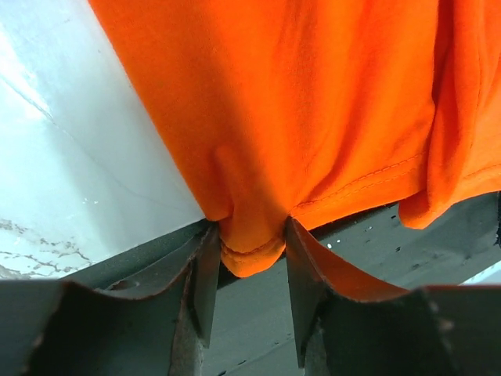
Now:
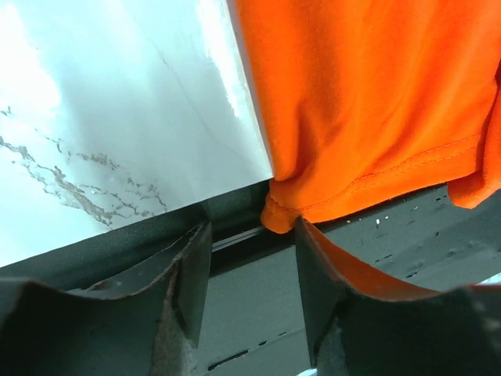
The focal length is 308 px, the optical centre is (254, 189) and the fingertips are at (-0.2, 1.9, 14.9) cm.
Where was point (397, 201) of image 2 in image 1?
[347, 224]
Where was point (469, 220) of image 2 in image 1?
[431, 232]
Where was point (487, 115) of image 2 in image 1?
[426, 136]
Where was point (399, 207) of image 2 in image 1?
[351, 229]
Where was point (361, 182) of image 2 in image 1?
[298, 210]
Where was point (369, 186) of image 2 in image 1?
[308, 213]
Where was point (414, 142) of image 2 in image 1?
[350, 170]
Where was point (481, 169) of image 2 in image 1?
[425, 191]
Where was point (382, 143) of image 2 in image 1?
[316, 174]
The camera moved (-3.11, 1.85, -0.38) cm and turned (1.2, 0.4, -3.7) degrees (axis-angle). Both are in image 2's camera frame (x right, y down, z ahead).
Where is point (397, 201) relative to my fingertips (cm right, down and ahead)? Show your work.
Match in image 1: (347, 224)
Lens distortion: small
With the camera's turn undone = (347, 224) rotated by (-1.2, -0.4, 3.7) degrees = (342, 236)
Shift in x = 342 − 397 = -55 px
Pixels from centre = 342 − 254 = 88 px
Depth = (focal length × move right − pixels from centre × move ahead) / shift = (308 × (-3.11) − 88 × (-0.38)) / (-55) = (-957.88 − (-33.44)) / (-55) = -924.44 / (-55) = 16.8 cm
Right of the camera = (x − centre x) × depth / focal length = (397 − 254) × 16.8 / 308 = 7.8 cm
Down from the camera = (y − centre y) × depth / focal length = (201 − 189) × 16.8 / 308 = 0.7 cm
Offset = (right, down, depth) − fingertips = (7.8, 0.7, 16.8) − (-0.2, 1.9, 14.9) = (8.0, -1.2, 1.9) cm
Between the fingers? no
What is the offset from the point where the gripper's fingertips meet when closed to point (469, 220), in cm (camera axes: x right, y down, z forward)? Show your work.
Match in image 1: (431, 232)
Lens distortion: small
With the camera's turn undone = (431, 232) rotated by (-1.2, -0.4, 3.7) degrees = (425, 250)
Shift in x = 425 − 469 = -44 px
Pixels from centre = 425 − 254 = 171 px
Depth = (focal length × move right − pixels from centre × move ahead) / shift = (308 × (-3.11) − 171 × (-0.38)) / (-44) = (-957.88 − (-64.98)) / (-44) = -892.9 / (-44) = 20.3 cm
Right of the camera = (x − centre x) × depth / focal length = (469 − 254) × 20.3 / 308 = 14.2 cm
Down from the camera = (y − centre y) × depth / focal length = (220 − 189) × 20.3 / 308 = 2.0 cm
Offset = (right, down, depth) − fingertips = (14.2, 2.0, 20.3) − (-0.2, 1.9, 14.9) = (14.4, 0.1, 5.4) cm
Between the fingers? no
